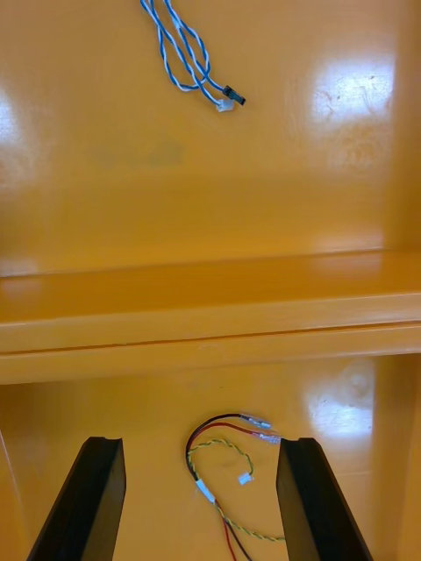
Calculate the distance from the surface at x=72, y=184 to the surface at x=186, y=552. approximately 0.302 m
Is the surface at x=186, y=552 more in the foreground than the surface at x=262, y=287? no
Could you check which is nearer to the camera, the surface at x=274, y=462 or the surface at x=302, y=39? the surface at x=302, y=39
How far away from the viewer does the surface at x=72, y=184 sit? approximately 0.198 m
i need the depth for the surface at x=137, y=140 approximately 0.192 m
